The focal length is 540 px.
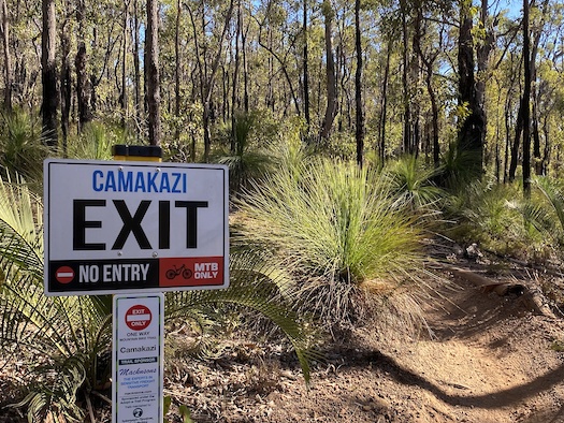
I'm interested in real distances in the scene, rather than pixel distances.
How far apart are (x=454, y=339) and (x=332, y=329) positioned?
66.1 inches

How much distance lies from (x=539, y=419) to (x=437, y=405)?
0.81 meters

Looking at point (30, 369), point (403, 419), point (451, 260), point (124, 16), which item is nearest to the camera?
point (30, 369)

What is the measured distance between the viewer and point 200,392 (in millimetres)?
3878

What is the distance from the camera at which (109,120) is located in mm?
16355

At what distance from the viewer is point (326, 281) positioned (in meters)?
4.95

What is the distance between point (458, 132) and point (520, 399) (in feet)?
37.2

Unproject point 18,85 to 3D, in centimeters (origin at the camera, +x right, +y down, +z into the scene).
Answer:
(-1520, -734, 3322)

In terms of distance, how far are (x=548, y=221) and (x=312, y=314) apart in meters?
4.20

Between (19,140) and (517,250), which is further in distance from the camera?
(19,140)

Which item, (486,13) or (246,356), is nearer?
(246,356)

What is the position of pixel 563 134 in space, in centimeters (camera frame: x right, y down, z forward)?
(2105, -576, 3866)

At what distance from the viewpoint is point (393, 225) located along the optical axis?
218 inches

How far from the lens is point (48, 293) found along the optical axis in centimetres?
157

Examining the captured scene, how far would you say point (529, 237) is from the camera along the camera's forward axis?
28.1 feet

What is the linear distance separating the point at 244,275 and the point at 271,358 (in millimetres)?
1432

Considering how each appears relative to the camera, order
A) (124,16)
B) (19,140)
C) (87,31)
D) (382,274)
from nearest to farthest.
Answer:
(382,274) < (19,140) < (87,31) < (124,16)

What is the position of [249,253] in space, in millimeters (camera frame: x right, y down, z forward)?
(-244, 331, 4253)

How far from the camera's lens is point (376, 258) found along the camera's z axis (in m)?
5.12

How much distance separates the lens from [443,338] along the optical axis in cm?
562

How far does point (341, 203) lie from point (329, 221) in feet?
0.94

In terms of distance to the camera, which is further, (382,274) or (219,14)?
(219,14)

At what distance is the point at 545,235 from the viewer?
727 centimetres
